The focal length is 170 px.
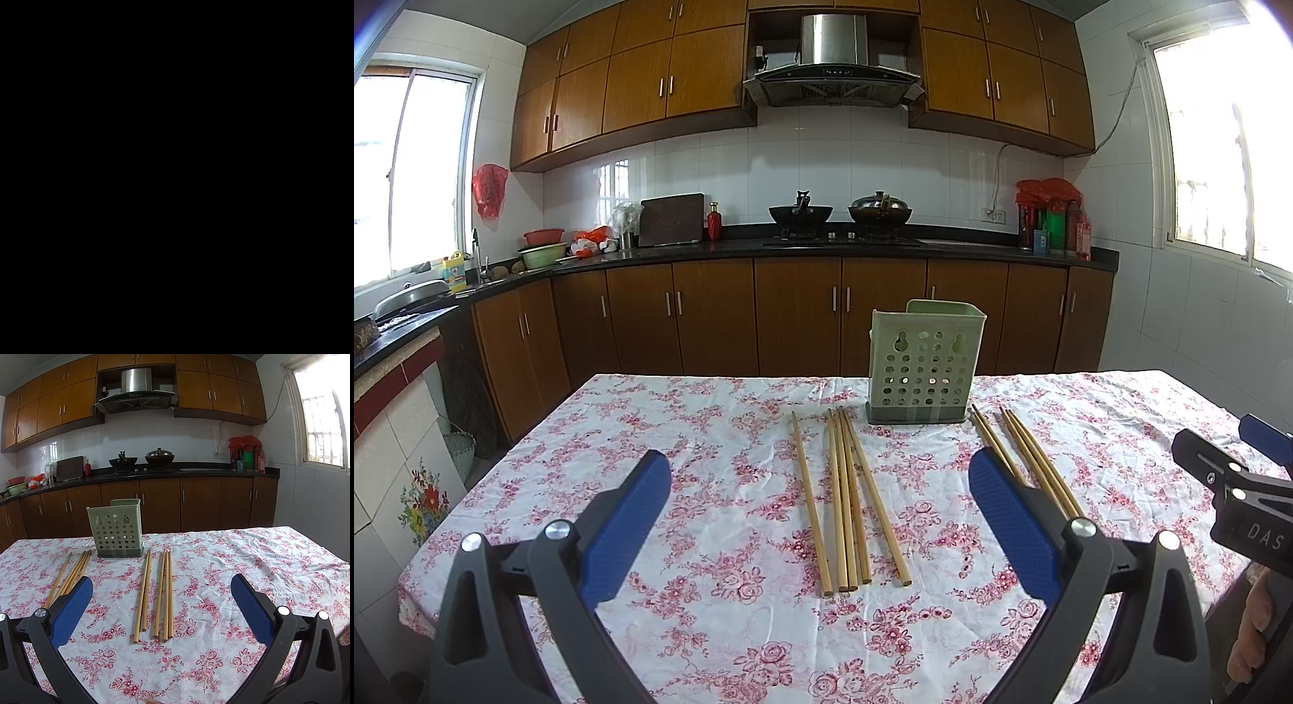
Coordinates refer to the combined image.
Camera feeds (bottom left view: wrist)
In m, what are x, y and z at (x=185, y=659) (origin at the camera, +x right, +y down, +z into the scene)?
(0.018, 0.179, 0.176)

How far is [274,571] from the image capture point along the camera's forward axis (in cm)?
34.4

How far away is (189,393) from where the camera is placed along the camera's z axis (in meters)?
1.34

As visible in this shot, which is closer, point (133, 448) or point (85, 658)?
point (85, 658)

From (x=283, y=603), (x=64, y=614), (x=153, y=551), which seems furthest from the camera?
(x=153, y=551)

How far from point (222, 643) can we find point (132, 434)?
2142mm

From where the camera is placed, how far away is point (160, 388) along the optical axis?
1.56m

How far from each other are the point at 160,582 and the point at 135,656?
167 millimetres

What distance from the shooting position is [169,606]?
0.884ft

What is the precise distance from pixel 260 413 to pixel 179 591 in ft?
7.23

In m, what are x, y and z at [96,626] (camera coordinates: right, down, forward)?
(-0.126, 0.162, 0.216)

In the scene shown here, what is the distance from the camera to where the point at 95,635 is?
0.653 ft

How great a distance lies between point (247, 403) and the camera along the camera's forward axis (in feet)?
4.67

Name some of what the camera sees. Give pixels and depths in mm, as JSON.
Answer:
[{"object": "floral-clothed table", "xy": [242, 568], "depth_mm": 369}, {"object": "pale green perforated utensil holder", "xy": [117, 528], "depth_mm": 392}]

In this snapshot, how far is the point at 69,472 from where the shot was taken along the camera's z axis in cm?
173.7

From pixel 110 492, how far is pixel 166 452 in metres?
0.70

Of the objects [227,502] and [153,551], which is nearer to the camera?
[153,551]

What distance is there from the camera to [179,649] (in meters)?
0.19
